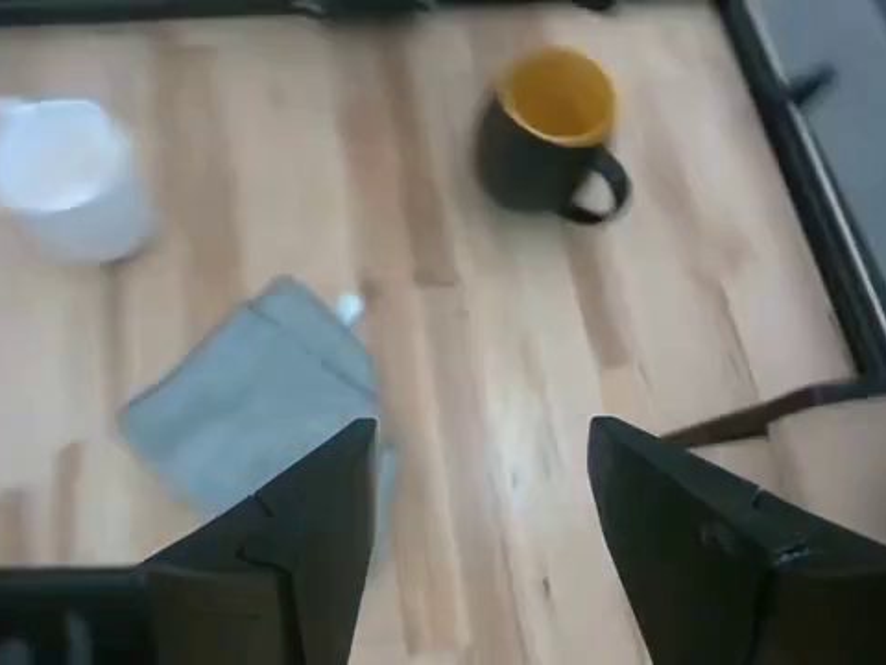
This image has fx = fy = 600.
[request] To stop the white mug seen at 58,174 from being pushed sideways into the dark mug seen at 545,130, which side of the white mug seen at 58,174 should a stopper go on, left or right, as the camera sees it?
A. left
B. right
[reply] B
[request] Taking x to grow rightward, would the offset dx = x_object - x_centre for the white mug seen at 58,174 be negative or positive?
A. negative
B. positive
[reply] A
